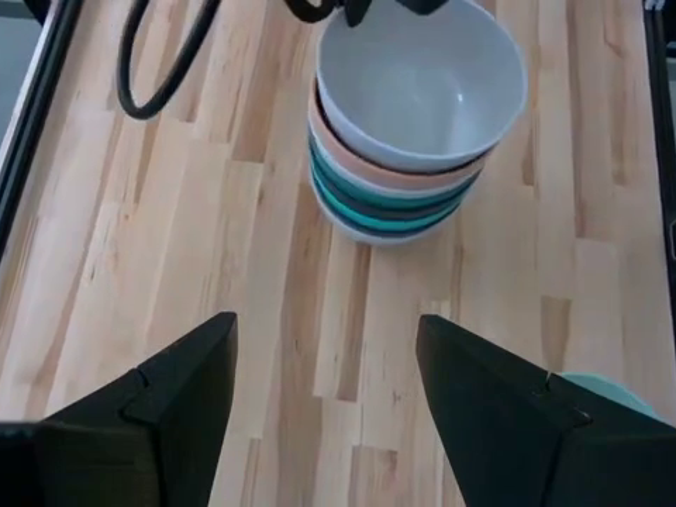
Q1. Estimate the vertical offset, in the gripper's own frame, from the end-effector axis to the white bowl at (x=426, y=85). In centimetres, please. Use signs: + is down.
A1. -6.1

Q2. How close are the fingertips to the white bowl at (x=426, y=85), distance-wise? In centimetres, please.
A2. 30.8

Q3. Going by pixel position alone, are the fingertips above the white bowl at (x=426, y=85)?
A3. no

